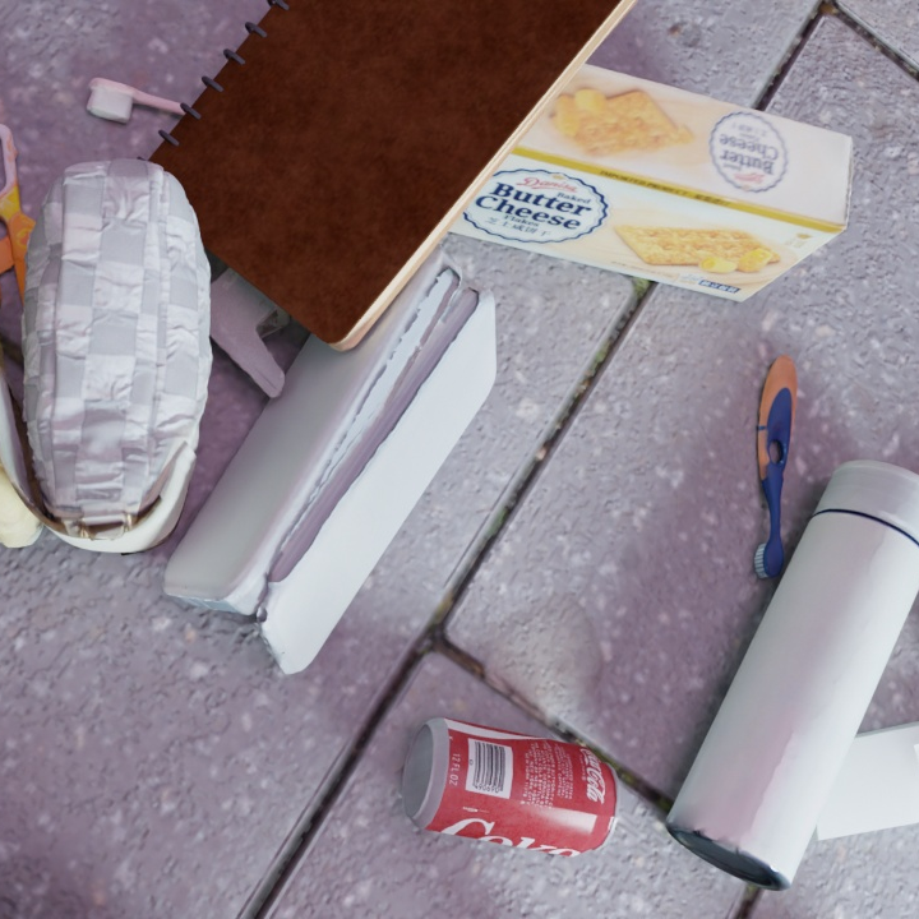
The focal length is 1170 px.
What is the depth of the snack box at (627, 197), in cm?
63.2
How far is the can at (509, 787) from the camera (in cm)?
57.1
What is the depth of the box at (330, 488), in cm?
57.3
